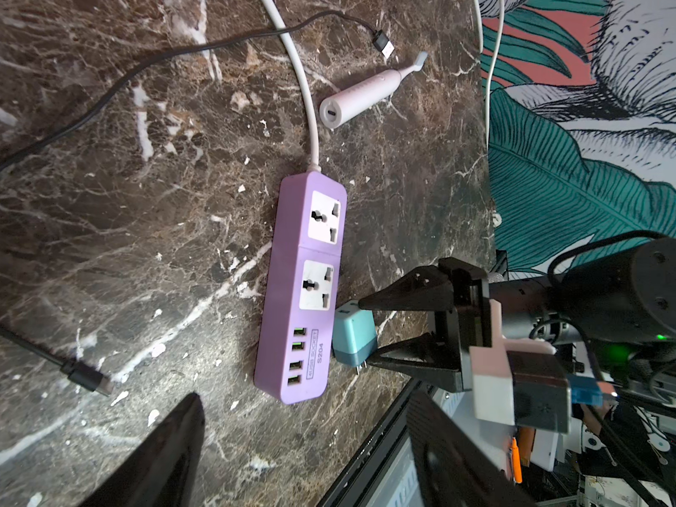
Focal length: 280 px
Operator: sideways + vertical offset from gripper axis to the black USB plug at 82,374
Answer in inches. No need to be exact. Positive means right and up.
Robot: [-4, -1]
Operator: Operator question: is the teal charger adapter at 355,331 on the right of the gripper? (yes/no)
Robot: yes
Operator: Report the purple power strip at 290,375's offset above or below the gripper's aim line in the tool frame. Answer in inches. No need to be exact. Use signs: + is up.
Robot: -3
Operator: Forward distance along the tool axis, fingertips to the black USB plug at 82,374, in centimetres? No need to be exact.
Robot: 4
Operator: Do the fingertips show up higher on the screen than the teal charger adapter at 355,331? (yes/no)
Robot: no
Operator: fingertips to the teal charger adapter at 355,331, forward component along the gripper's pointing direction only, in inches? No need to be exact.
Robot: 5
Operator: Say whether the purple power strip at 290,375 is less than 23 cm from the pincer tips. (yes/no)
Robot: yes
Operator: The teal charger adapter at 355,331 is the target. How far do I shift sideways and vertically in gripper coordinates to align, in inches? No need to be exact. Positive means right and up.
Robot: [2, -3]
